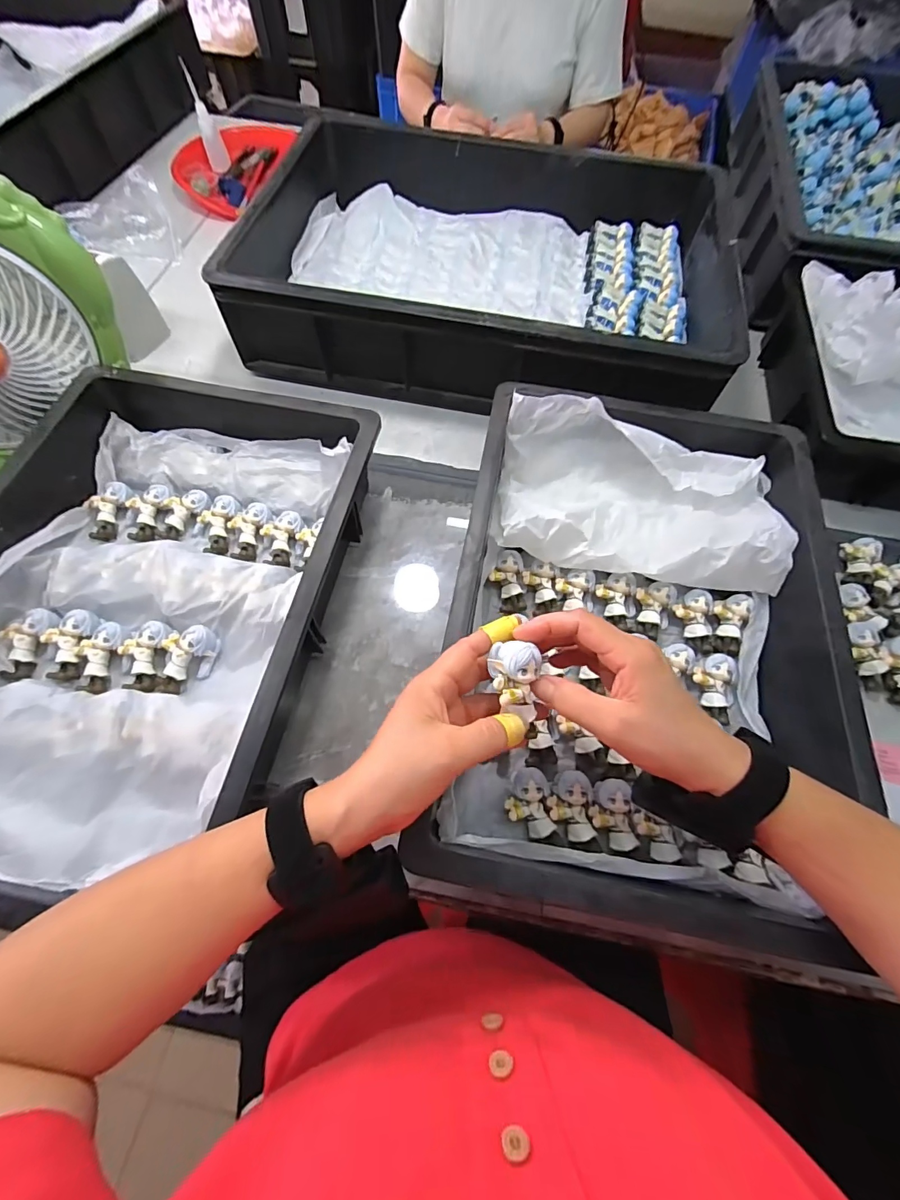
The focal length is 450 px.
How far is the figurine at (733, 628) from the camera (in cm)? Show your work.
Opposite edges: (744, 593), (726, 653)
True size ≈ 6.0 cm
Apparent size = sqrt((744 - 726)^2 + (653 - 593)^2) = 63 px
Distance = focal length * true size / apparent size = 450 * 6.0 / 63 = 42.9 cm
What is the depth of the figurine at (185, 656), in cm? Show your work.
Opposite edges: (174, 632), (174, 694)
True size ≈ 5.5 cm
Apparent size = 694 - 632 = 62 px
Distance = focal length * true size / apparent size = 450 * 5.5 / 62 = 39.9 cm
